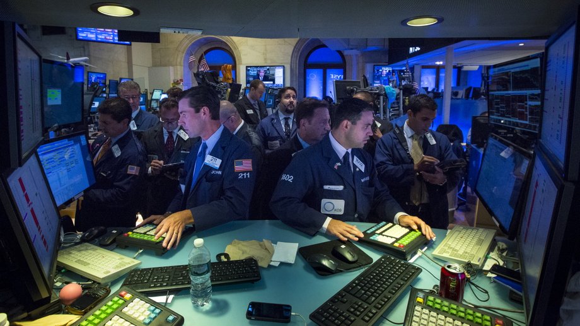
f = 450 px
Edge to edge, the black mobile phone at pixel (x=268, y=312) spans 0.05 m.
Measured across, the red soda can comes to 0.08 m.
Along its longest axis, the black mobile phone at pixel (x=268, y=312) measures 0.12 m.
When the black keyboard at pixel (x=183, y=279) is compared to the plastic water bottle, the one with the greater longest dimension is the black keyboard.
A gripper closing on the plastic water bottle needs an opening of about 0.06 m.
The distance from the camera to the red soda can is 1.27 m.
